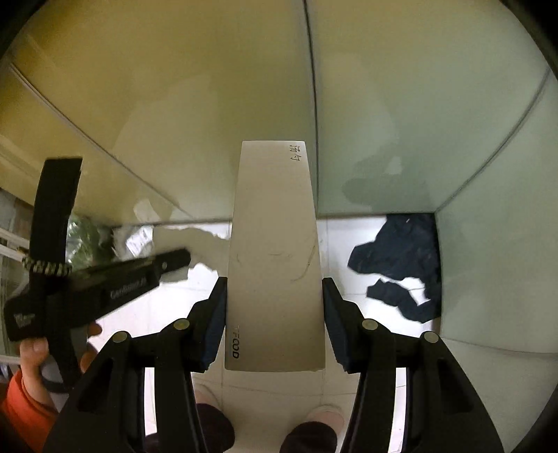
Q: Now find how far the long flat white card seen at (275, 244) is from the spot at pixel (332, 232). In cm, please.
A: roughly 46.2 centimeters
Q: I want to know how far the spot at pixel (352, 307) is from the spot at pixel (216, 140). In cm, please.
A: roughly 25.1 centimeters
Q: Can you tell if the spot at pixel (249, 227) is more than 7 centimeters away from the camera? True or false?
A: true
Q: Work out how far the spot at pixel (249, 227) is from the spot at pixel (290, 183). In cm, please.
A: roughly 3.7 centimeters
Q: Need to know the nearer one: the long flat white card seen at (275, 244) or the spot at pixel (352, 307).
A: the spot at pixel (352, 307)
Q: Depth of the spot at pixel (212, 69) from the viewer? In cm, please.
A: roughly 14.8 centimeters
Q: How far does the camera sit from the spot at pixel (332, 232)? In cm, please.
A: roughly 54.1 centimeters
